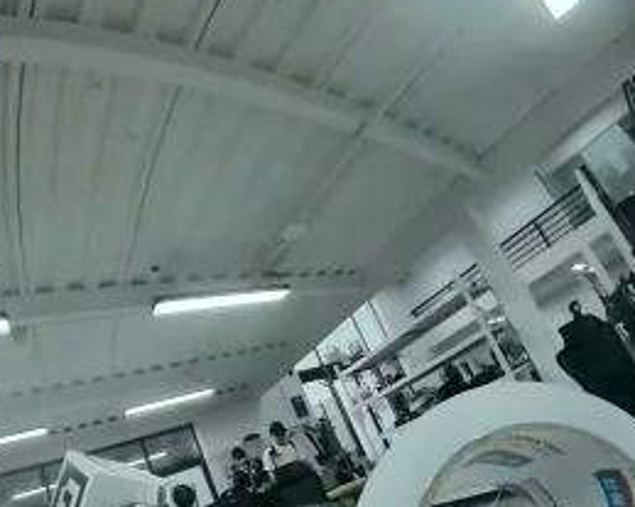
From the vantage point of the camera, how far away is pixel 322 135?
2.354 m

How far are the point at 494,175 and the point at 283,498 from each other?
10.496 ft

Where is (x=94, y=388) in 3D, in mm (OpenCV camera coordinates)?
(-2536, 1387, 3752)

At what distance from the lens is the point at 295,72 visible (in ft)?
6.207

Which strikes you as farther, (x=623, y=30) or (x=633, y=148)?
(x=633, y=148)

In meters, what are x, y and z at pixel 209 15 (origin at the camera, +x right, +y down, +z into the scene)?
(-0.477, -1.008, 1.493)

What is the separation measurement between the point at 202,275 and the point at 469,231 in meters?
2.391

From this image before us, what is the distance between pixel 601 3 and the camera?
186.9 centimetres

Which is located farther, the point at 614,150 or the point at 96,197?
the point at 614,150

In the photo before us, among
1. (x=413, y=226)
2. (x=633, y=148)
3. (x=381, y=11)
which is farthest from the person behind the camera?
(x=633, y=148)

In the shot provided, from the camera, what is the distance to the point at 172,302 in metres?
2.539

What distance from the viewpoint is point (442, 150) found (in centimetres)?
273.1

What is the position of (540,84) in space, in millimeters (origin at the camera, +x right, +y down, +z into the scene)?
(1670, -1403, 2514)

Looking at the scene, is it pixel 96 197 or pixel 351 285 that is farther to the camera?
pixel 351 285

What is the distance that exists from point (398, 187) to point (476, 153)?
0.789 metres

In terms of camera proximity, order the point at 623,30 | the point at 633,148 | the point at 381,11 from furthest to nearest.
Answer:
1. the point at 633,148
2. the point at 623,30
3. the point at 381,11

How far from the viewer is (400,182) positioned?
120.08 inches

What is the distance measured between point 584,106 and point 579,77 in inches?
9.62

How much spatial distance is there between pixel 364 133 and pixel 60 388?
391.8cm

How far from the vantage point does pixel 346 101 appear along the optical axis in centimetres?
216.6

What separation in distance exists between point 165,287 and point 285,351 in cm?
215.7

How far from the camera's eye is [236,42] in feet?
5.383

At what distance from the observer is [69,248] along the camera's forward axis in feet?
7.247
